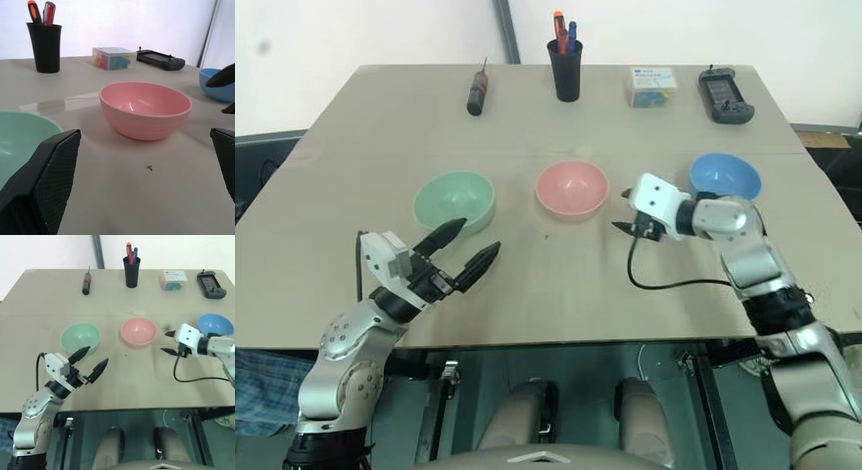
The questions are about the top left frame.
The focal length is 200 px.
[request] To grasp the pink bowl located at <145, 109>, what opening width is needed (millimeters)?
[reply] Best guess: 115 millimeters.
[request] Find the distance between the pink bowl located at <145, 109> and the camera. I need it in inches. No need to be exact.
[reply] The camera is 14 inches from the pink bowl located at <145, 109>.
